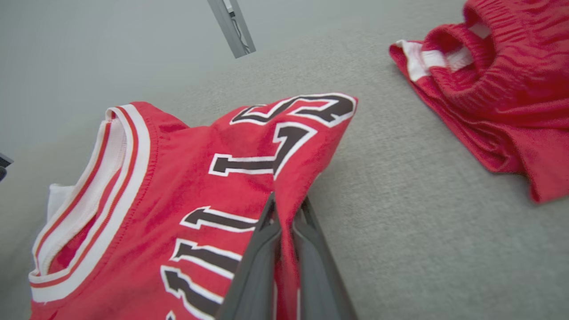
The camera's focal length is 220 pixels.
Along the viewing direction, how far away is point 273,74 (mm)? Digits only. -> 258
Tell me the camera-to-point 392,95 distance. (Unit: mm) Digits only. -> 173
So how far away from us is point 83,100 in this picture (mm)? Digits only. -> 668
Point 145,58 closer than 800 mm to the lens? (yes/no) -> Yes.
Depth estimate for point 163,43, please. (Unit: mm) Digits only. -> 584
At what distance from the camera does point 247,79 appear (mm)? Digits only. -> 270
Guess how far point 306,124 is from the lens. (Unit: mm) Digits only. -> 97
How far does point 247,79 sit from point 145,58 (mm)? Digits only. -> 524
